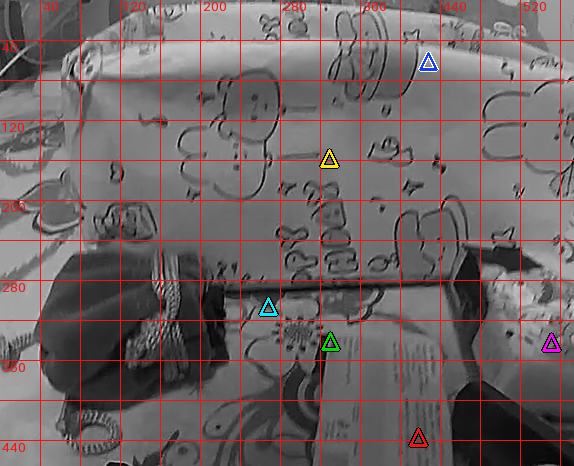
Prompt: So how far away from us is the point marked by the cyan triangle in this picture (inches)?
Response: In camera coordinates, the point marked by the cyan triangle has a depth of 7.9 inches.

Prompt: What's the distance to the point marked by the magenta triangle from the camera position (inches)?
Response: The photo places the point marked by the magenta triangle at a depth of 5.7 inches.

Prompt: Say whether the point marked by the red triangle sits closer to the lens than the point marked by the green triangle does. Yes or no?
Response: yes

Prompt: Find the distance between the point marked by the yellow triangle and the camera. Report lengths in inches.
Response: The point marked by the yellow triangle lies at roughly 6.9 inches from the camera.

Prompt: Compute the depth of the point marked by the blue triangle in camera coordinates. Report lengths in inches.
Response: The z-distance from the camera to the point marked by the blue triangle is 6.3 inches.

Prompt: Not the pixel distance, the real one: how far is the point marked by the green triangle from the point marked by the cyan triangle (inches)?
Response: The point marked by the green triangle and the point marked by the cyan triangle are 1.4 inches apart.

